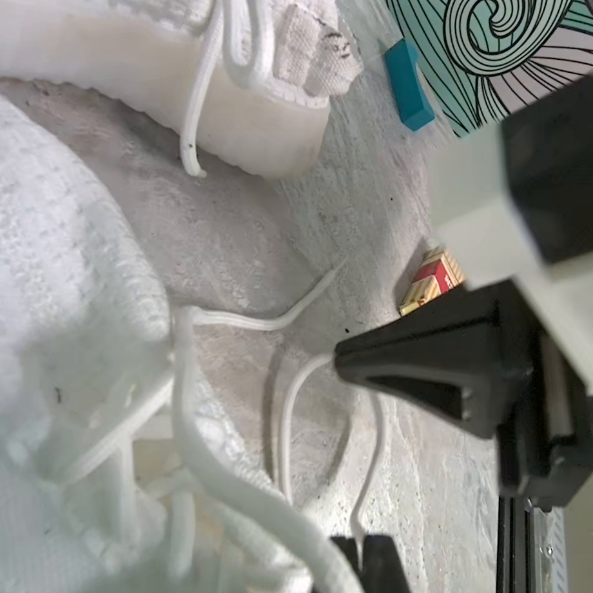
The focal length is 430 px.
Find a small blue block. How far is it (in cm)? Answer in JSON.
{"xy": [416, 112], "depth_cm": 41.9}
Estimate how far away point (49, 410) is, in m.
0.10
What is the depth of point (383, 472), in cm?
24.4
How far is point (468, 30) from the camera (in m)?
0.56
